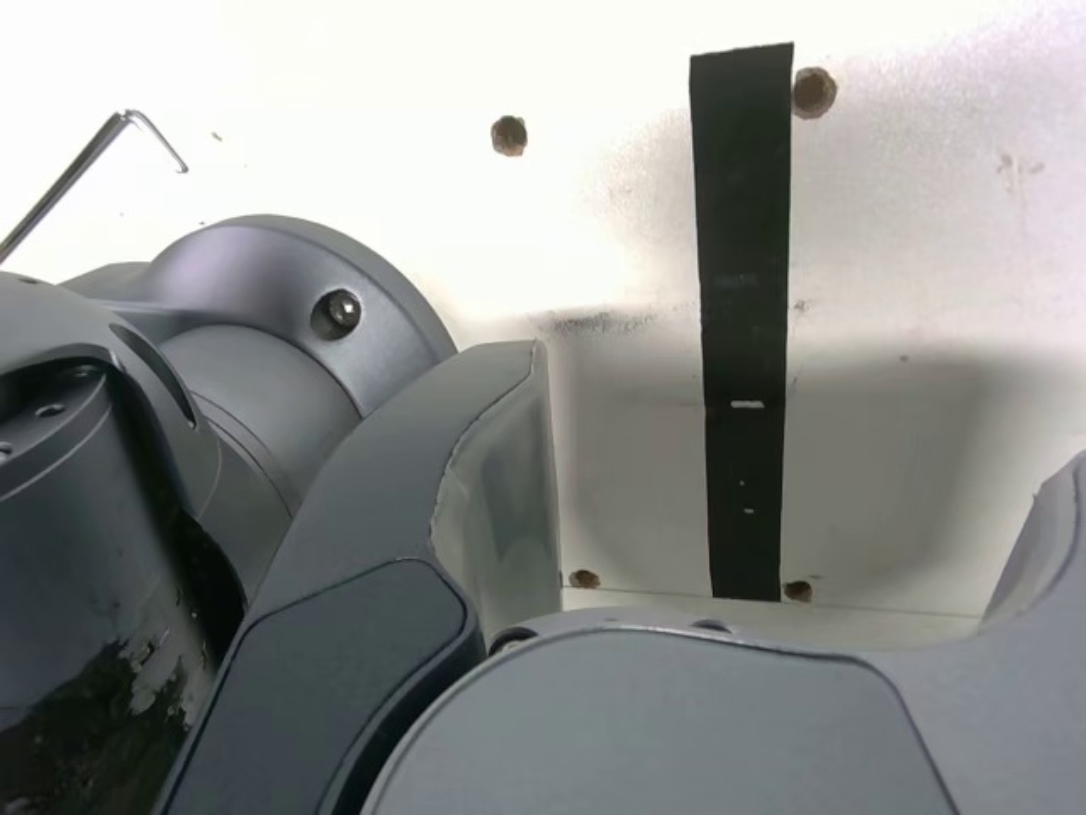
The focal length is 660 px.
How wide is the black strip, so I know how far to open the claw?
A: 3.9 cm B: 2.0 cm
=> B
